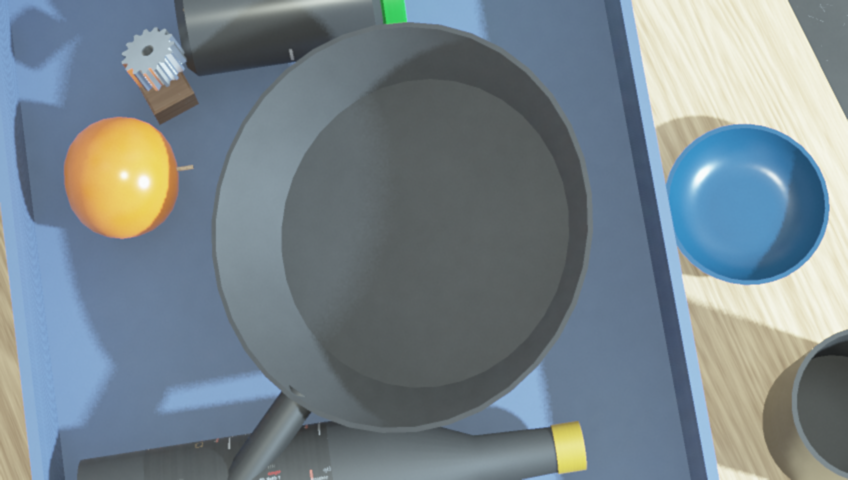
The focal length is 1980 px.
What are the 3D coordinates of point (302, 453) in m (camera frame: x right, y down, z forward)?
(-0.072, 0.126, 1.167)

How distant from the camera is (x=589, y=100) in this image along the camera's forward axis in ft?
4.208

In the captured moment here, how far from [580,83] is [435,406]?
259 mm

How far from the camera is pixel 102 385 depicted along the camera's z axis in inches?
49.13

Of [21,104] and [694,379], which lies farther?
[21,104]

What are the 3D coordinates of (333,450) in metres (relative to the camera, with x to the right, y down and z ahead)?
(-0.053, 0.124, 1.167)

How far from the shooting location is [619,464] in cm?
123.6

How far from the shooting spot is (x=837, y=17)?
6.555ft

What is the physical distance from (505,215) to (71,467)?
319mm

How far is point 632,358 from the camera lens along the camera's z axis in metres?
1.249

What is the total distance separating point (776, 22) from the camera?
129.5 cm

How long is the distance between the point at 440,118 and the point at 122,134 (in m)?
0.196

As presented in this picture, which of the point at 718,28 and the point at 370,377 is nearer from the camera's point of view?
the point at 370,377

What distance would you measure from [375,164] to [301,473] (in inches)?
7.56

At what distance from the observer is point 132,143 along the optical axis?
3.955 feet

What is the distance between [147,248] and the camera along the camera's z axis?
126.5 centimetres
